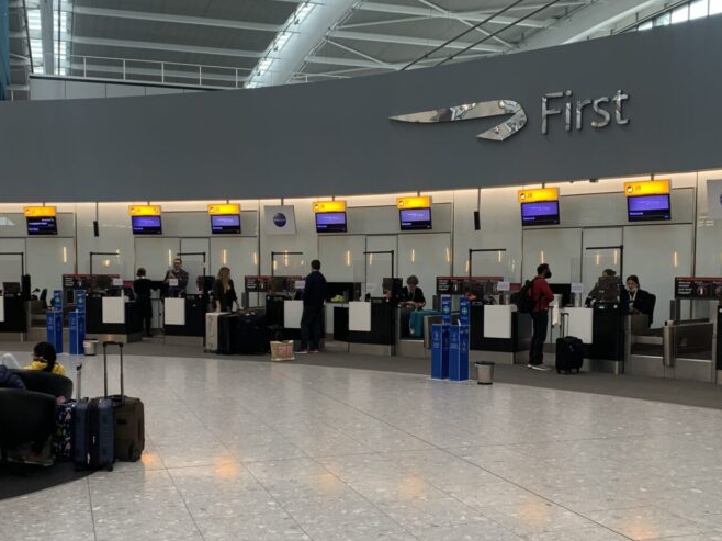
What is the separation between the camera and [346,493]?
17.0 ft

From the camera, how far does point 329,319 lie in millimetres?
15563

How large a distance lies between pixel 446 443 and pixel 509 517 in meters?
2.08

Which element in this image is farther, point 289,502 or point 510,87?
point 510,87

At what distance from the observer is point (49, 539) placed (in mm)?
4237

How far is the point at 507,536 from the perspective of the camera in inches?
170

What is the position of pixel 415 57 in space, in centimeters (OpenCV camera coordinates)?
(169, -663, 2593)

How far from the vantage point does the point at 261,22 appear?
903 inches

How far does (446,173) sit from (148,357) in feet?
19.3

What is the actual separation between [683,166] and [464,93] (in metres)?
3.93

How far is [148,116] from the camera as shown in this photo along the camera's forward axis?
16.5 metres

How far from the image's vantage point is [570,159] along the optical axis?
12636mm

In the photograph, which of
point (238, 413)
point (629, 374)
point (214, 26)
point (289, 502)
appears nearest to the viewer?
point (289, 502)

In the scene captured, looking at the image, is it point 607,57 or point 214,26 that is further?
point 214,26

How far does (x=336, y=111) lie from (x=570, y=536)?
38.6 feet

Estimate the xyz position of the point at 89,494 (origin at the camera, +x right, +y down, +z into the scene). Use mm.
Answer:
(-1760, 1450, 5131)

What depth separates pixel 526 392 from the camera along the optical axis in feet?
32.3

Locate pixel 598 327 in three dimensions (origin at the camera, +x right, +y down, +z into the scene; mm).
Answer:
(3514, 853, 12044)

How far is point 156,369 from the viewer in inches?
462

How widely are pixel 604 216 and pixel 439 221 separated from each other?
10.2 feet

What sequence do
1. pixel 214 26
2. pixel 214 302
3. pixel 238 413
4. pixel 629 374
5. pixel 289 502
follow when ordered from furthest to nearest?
1. pixel 214 26
2. pixel 214 302
3. pixel 629 374
4. pixel 238 413
5. pixel 289 502

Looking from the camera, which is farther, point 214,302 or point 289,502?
point 214,302

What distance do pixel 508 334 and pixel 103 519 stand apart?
9.02 m
